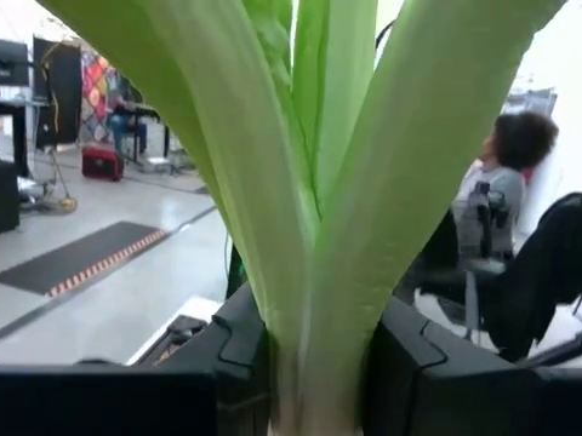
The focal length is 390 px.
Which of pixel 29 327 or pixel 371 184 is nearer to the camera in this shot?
pixel 371 184

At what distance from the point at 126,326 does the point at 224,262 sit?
112.7cm

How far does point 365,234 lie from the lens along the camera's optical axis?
66 mm

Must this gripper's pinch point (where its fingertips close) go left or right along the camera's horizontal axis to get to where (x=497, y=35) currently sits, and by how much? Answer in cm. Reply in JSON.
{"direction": "right", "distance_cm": 2.2}

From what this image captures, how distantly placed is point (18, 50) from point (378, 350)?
4.521 m

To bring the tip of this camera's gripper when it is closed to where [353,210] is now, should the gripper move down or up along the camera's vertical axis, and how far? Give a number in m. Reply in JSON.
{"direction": "up", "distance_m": 0.021}

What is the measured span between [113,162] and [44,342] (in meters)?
3.423

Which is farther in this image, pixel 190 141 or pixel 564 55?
pixel 564 55

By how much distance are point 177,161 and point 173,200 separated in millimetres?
1352

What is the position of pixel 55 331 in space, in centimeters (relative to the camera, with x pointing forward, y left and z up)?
(205.6, 127.3, -61.2)

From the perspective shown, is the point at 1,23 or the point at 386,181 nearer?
the point at 386,181

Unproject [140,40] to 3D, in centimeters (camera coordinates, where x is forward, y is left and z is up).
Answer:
(6.3, 2.4, 2.9)

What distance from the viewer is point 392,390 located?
0.235ft

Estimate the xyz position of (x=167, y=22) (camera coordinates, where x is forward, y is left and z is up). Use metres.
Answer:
(0.061, 0.019, 0.031)

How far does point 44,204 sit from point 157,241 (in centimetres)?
134.9

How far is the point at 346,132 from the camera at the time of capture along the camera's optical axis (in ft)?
0.239

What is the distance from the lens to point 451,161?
0.207 ft

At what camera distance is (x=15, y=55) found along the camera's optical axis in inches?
136.47

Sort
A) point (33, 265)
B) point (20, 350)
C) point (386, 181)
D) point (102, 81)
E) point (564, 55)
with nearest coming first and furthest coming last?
point (386, 181) < point (20, 350) < point (33, 265) < point (564, 55) < point (102, 81)

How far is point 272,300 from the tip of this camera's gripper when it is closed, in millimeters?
39

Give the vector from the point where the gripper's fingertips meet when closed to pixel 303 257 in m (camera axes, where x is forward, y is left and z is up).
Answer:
(-0.041, 0.004, 0.013)

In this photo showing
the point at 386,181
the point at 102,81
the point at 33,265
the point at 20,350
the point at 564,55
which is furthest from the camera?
the point at 102,81

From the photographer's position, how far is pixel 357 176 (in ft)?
0.211

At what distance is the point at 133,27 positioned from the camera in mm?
62

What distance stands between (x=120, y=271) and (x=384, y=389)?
301.3 centimetres

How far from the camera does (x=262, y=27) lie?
0.069 m

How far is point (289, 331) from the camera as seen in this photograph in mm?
72
